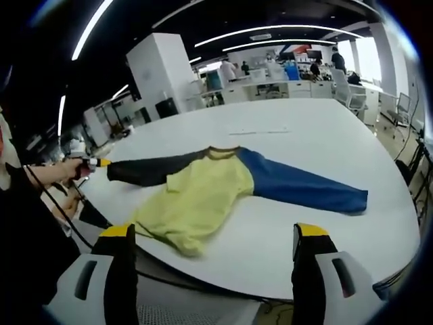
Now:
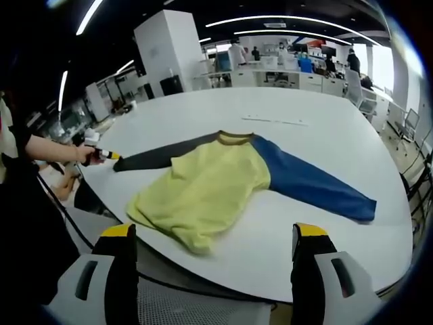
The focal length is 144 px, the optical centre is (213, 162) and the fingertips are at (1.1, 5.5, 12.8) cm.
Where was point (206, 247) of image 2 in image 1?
[195, 249]
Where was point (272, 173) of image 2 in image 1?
[256, 180]
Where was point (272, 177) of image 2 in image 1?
[255, 184]
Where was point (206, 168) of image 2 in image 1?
[196, 182]
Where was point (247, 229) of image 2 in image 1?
[234, 231]
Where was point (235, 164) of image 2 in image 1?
[221, 176]
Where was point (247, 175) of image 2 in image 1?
[232, 184]
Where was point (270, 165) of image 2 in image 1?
[254, 173]
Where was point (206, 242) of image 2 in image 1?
[195, 244]
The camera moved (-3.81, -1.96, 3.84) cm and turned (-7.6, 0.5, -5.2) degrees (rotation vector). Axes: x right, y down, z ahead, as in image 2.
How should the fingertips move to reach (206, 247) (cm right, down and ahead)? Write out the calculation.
Match in image 1: (195, 249)
Lens distortion: large, but it has little effect on this depth
Corrected for the turn = (195, 249) rotated by (7.6, -0.5, 5.2) degrees = (188, 223)
Parallax in y = 223 − 247 = -24 px
Pixels from centre = 223 − 162 = 61 px
Depth = (focal length × move down − pixels from centre × move ahead) / parallax = (144 × (-1.96) − 61 × 3.84) / (-24) = (-282.24 − 234.24) / (-24) = -516.48 / (-24) = 21.5 cm
Right of the camera ≈ -1.2 cm
Down from the camera ≈ 14.6 cm
Offset = (right, down, depth) − fingertips = (-1.2, 14.6, 21.5) − (1.1, 5.5, 12.8) = (-2.3, 9.1, 8.7) cm
Between the fingers? no
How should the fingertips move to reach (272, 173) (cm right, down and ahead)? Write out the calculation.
Match in image 1: (256, 180)
Lens distortion: too large to triangulate
Depth ≈ 33.0 cm
Right of the camera ≈ 14.5 cm
Down from the camera ≈ 2.6 cm
Offset = (right, down, depth) − fingertips = (14.5, 2.6, 33.0) − (1.1, 5.5, 12.8) = (13.4, -2.9, 20.2) cm
Between the fingers? no
